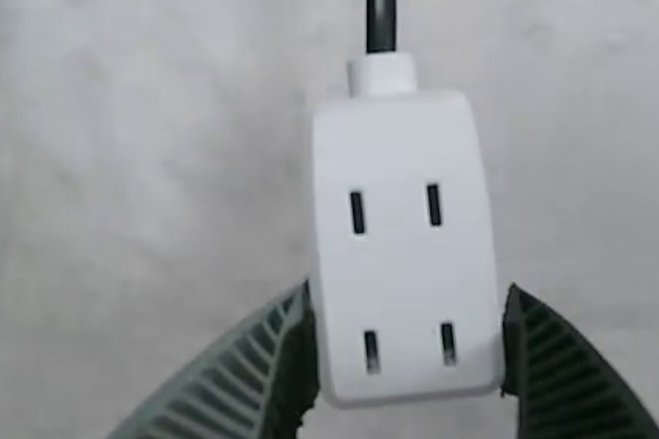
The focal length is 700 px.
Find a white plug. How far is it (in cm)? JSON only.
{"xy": [407, 308], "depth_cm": 10.3}
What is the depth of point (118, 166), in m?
0.178
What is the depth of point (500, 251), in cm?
17.2
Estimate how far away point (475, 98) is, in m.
0.166
